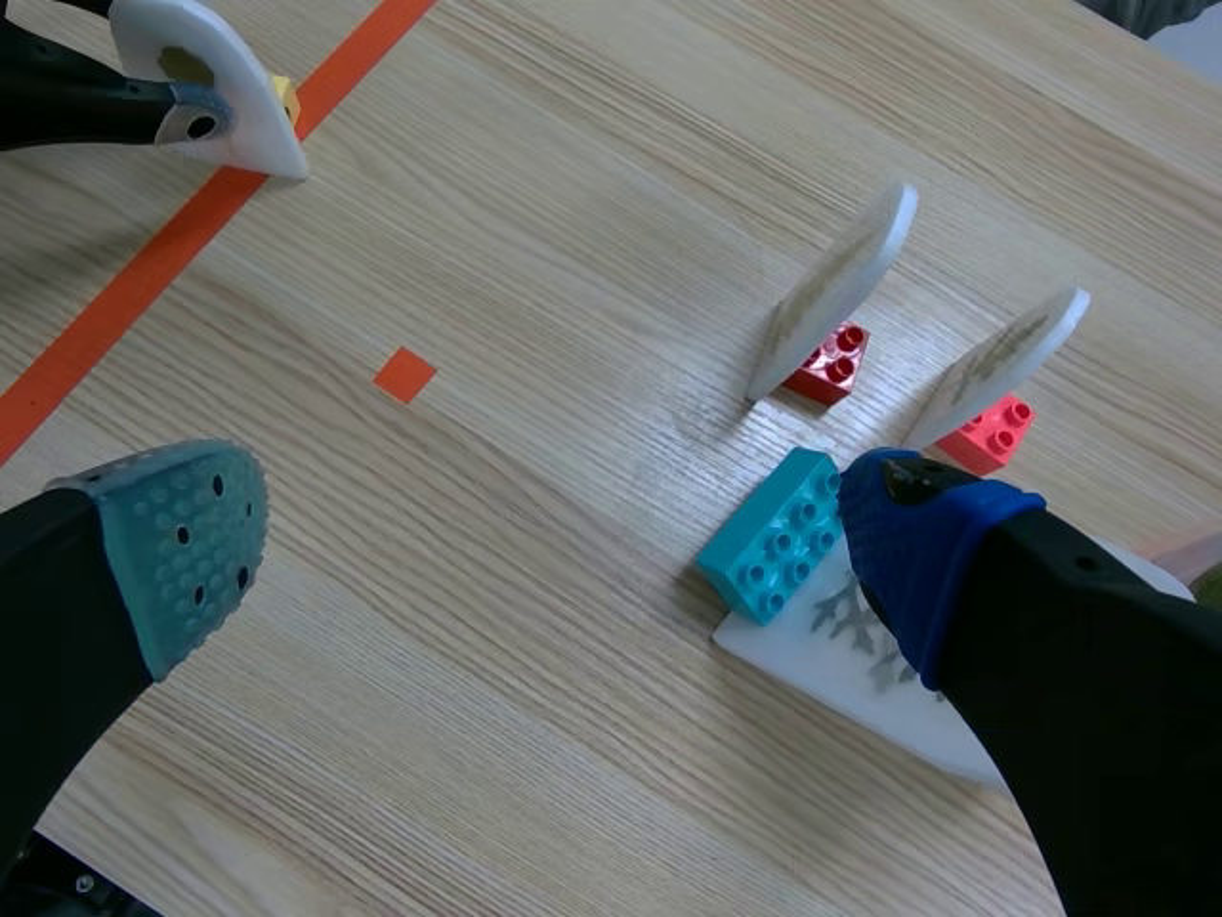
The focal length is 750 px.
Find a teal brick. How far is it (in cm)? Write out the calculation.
Pixel: (770, 545)
Endpoints: (724, 599), (837, 470)
Span in the image = √((837 − 724)² + (599 − 470)²) = 171 px
Real span ≈ 6.8 cm
Depth = focal length × real span / span in the image = 750 × 6.8 / 171 = 29.8 cm
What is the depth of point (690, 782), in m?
0.290
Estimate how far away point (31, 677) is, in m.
0.074
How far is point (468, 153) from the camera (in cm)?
35.3
